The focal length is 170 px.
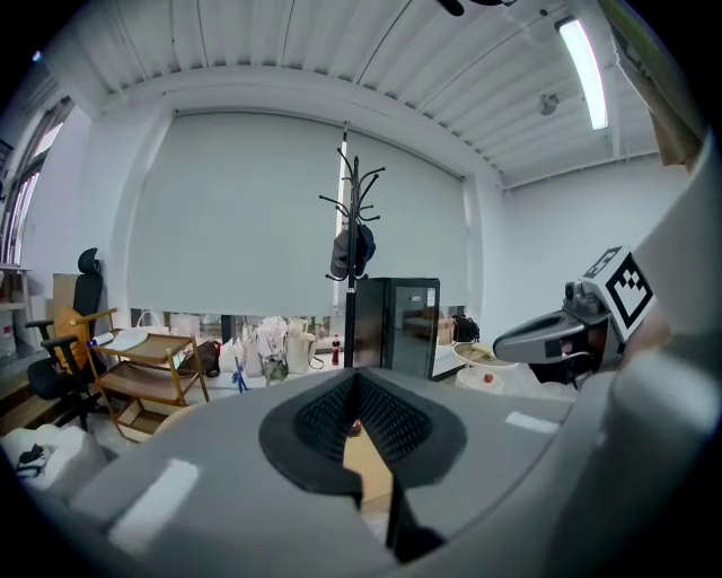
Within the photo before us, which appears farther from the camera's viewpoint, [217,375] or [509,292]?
[509,292]

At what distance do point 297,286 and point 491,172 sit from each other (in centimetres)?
314.2

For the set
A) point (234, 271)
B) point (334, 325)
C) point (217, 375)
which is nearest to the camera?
point (217, 375)

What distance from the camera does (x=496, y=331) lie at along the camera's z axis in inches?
81.34

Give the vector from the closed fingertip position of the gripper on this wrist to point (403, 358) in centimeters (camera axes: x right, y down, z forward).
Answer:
(24.2, 35.0, 76.9)

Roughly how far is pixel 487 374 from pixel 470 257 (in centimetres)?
144.1

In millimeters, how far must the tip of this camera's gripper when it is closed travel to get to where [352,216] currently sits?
835

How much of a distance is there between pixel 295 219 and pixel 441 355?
186.1 cm

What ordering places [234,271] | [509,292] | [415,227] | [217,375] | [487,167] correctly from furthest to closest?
[509,292] → [487,167] → [415,227] → [234,271] → [217,375]

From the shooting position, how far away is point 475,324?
1.797m

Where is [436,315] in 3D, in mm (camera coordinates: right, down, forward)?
(474, 184, 974)

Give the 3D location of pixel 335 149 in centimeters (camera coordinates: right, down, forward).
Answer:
(-20.5, -125.3, 132.6)

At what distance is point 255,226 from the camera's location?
3.656 ft

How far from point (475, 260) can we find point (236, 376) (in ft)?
8.886

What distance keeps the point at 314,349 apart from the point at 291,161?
4.940 feet

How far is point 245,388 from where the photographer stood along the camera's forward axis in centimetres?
90.1

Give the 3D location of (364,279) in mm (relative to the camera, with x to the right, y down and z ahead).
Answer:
(40, -34, 971)

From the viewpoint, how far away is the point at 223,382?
2.803 feet

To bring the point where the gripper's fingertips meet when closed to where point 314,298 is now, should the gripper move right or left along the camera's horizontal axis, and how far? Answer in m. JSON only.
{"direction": "left", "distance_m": 0.347}

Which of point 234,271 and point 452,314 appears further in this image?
point 452,314

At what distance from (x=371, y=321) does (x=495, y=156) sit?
115.67 inches

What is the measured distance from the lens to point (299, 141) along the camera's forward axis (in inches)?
47.13

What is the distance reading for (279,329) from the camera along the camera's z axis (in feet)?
3.755

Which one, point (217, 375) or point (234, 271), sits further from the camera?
point (234, 271)

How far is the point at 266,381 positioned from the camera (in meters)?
0.913

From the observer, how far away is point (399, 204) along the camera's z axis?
157.5 cm

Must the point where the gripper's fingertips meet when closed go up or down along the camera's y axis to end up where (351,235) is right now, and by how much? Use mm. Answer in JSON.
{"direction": "up", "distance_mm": 306}
